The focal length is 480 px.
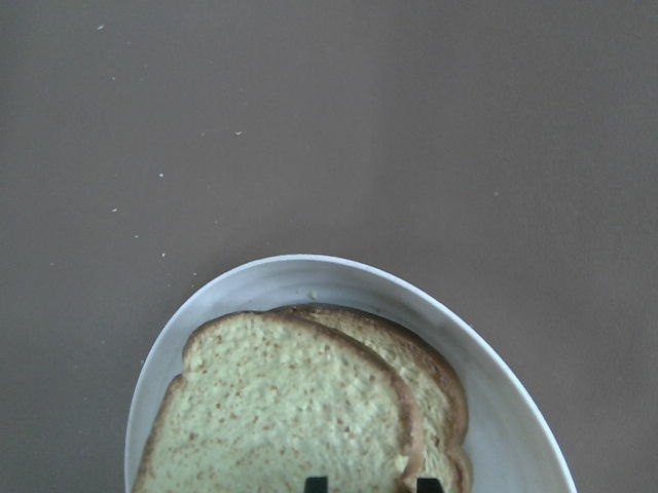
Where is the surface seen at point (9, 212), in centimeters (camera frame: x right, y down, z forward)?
(-22.9, -2.4, 33.9)

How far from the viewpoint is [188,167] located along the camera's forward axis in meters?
0.259

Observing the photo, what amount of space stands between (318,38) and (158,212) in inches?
5.08

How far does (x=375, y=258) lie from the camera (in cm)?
20.7

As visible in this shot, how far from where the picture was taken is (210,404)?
0.618ft

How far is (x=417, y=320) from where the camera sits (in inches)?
7.25

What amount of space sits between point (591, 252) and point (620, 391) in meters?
0.049

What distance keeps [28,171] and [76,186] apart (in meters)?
0.056

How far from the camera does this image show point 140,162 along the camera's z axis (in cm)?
27.7

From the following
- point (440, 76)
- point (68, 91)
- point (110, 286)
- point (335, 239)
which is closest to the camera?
point (440, 76)

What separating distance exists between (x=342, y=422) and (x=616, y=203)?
12.2 centimetres

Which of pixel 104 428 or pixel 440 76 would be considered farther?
pixel 104 428

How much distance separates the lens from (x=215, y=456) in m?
0.183

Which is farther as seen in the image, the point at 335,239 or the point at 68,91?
the point at 68,91

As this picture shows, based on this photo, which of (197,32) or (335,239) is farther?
(197,32)

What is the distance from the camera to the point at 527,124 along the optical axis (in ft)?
0.589

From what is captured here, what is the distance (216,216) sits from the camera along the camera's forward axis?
0.249 meters

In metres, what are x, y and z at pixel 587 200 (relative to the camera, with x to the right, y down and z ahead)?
(0.092, -0.016, 0.170)

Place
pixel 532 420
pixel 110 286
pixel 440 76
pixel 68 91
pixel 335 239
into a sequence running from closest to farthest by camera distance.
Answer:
pixel 532 420 < pixel 440 76 < pixel 335 239 < pixel 110 286 < pixel 68 91

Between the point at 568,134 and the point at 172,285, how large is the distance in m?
0.206

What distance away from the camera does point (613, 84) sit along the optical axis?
0.167 m

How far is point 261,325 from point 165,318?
104 mm

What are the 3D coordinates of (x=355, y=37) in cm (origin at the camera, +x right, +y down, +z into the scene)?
(1.1, -9.3, 21.4)
